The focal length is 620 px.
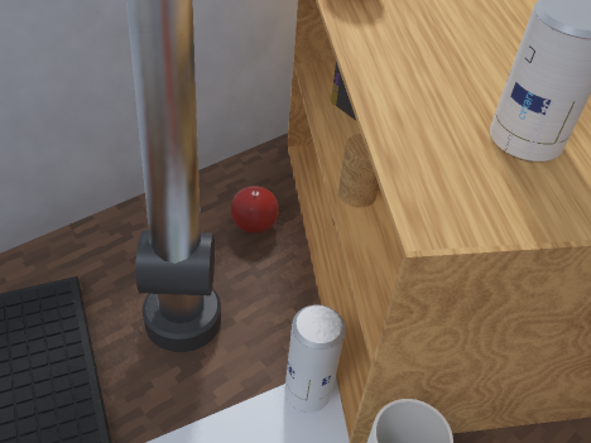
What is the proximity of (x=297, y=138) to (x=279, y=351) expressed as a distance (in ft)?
1.268

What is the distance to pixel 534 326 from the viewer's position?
21.18 inches

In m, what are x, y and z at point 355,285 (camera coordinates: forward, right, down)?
(0.616, 0.060, 0.064)

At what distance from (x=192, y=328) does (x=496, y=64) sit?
437 millimetres

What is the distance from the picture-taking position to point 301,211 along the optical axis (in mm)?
907

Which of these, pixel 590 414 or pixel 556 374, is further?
pixel 590 414

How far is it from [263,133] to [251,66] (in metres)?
0.138

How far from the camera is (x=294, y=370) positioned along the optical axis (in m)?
0.635

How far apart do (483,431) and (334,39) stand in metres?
0.457

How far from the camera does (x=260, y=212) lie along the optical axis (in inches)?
32.77

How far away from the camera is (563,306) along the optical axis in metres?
0.521

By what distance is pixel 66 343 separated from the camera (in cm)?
70.7

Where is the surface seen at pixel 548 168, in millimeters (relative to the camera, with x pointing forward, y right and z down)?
(529, 217, -45)

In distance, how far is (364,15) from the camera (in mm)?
696

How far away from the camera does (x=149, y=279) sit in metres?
0.650
